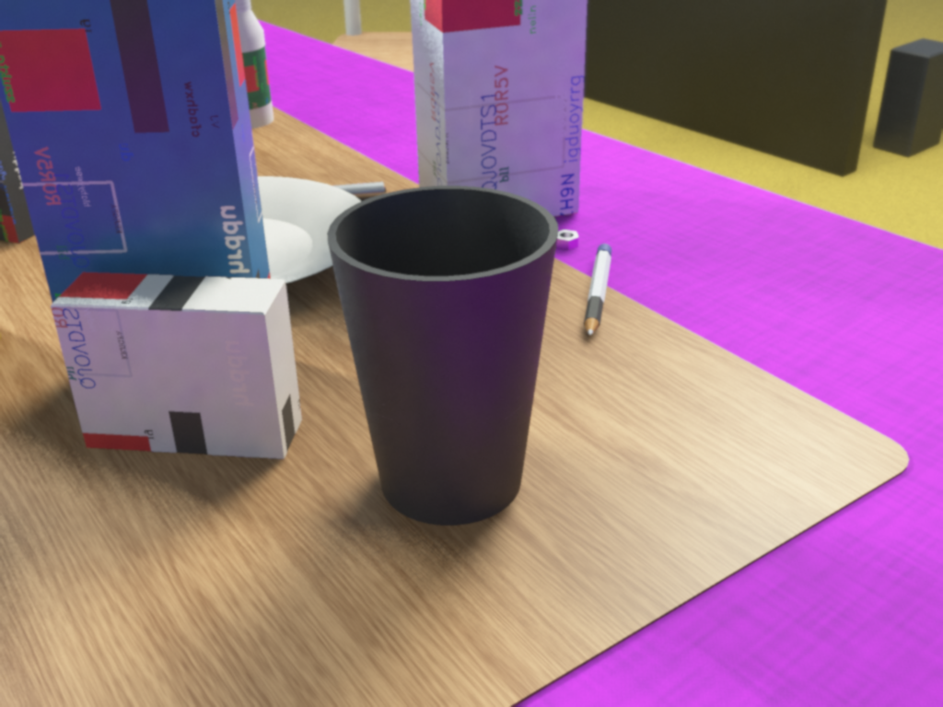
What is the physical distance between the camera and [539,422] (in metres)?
0.46

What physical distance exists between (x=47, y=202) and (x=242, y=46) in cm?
38.7

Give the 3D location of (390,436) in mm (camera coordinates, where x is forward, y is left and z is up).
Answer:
(384, 30, -31)

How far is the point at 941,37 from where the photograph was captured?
11.811 ft

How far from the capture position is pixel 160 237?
1.435 ft

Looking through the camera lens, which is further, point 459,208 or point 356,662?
point 459,208

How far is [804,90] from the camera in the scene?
2502 mm

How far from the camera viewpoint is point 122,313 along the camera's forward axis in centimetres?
41.1

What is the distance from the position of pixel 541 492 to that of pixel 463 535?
0.04m

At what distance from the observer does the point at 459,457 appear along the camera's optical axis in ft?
1.25

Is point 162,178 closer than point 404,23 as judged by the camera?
Yes

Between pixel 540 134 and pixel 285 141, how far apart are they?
0.24m

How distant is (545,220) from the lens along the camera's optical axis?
375mm

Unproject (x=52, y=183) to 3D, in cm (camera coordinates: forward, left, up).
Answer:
(42.4, 17.0, 6.9)

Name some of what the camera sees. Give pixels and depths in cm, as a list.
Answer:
- cup [446,340]: 34.8 cm
- nut [567,240]: 61.1 cm

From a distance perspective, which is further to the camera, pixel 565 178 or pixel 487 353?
pixel 565 178

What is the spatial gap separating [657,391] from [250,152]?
211 millimetres

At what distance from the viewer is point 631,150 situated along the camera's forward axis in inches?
29.84
